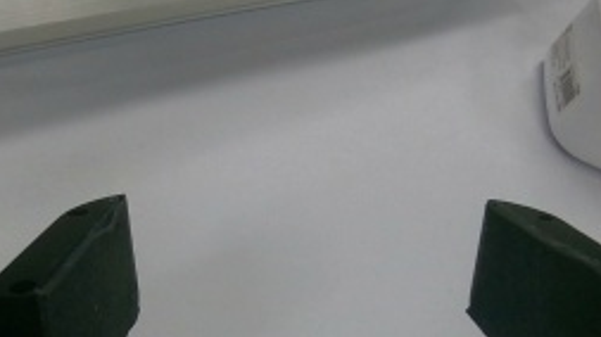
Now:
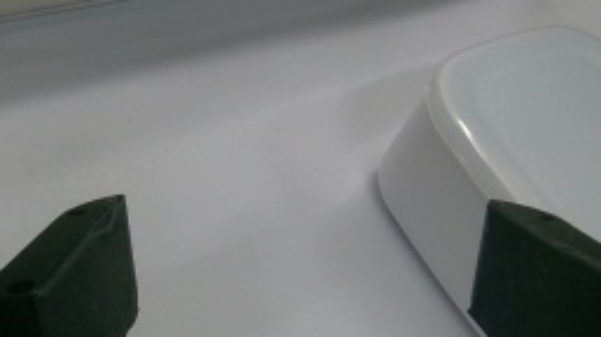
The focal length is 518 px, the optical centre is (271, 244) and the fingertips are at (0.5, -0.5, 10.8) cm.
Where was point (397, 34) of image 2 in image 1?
[397, 59]
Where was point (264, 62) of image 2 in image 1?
[270, 89]
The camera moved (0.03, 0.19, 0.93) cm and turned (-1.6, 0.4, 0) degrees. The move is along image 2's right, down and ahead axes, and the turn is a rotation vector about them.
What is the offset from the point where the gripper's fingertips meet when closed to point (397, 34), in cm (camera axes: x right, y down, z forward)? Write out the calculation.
Same point in image 1: (397, 59)
Lens distortion: small
Without the rotation = (397, 59) rotated by (1.6, -0.4, 0) degrees = (394, 43)
Shift in y = 43 - 34 = 9 px, too small to triangulate
Depth ~ 29.5 cm
Right of the camera ~ 7.3 cm
Down from the camera ~ -12.1 cm
Offset = (right, down, depth) - fingertips = (7.3, -12.1, 29.5) - (0.5, -0.5, 10.8) = (6.8, -11.6, 18.7) cm
Would closing now pinch that exact spot? no
